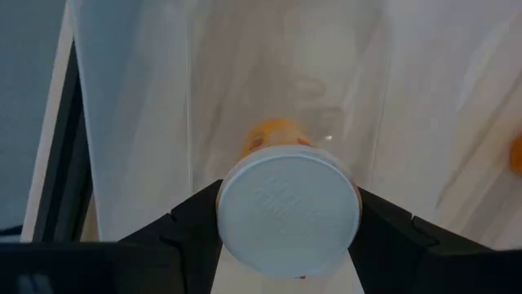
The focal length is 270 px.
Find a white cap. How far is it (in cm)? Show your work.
Position in the image: (289, 202)
Edge pixels: (217, 211), (360, 211)
Apparent size = 360 - 217 = 143 px
Physical size ≈ 4.4 cm
Depth = focal length · physical size / apparent size = 270 · 4.4 / 143 = 8.3 cm
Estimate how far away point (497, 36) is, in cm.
14.9
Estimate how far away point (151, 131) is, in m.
0.165
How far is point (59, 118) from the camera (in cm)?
15.2
